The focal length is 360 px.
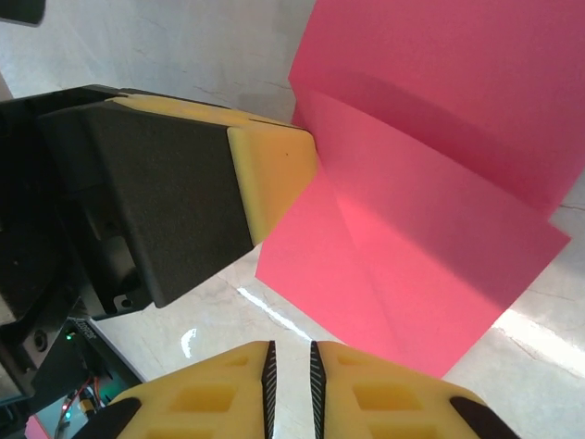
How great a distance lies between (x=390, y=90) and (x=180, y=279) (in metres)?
0.09

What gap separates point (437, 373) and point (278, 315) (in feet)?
0.26

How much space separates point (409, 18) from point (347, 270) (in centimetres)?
9.3

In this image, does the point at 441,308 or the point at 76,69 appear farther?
the point at 76,69

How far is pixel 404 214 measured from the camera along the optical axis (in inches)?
5.10

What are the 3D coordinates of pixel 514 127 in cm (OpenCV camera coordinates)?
(6.3, -2.6, 10.3)

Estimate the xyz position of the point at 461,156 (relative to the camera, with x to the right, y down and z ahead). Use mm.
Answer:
(53, -19, 114)

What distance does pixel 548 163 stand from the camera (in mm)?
101

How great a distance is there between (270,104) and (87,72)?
0.504 ft

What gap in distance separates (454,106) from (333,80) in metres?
0.04

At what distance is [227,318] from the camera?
0.694 feet

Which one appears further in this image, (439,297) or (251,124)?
(439,297)

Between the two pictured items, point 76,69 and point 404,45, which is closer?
point 404,45

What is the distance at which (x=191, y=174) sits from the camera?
3.72 inches

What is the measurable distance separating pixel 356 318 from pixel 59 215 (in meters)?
0.12

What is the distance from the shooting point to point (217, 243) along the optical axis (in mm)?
104

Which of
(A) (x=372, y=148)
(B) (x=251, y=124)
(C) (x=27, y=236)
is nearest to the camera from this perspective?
(C) (x=27, y=236)

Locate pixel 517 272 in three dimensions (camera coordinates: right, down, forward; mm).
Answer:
(70, 16, 113)

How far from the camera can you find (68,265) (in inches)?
3.99

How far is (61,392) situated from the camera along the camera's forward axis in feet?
1.07

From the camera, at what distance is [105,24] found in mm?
205

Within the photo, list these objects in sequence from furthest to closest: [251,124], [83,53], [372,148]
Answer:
[83,53] → [372,148] → [251,124]

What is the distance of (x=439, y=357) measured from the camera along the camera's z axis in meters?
0.14
